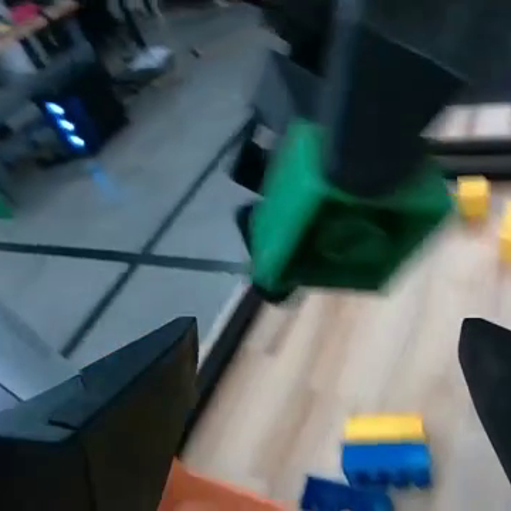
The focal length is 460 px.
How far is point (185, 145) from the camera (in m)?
2.959
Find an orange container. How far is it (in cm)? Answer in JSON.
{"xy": [203, 490], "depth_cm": 35.6}
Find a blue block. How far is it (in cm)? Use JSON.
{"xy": [379, 466], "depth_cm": 33.7}
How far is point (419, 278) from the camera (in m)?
0.495
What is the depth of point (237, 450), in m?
0.411
